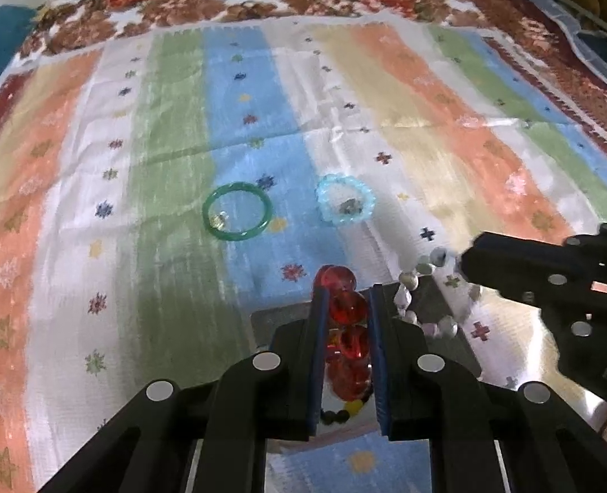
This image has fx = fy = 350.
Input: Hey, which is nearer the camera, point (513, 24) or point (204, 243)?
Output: point (204, 243)
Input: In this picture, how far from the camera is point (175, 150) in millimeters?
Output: 391
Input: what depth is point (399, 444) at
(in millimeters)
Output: 223
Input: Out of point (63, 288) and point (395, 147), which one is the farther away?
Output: point (395, 147)
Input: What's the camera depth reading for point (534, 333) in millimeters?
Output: 272
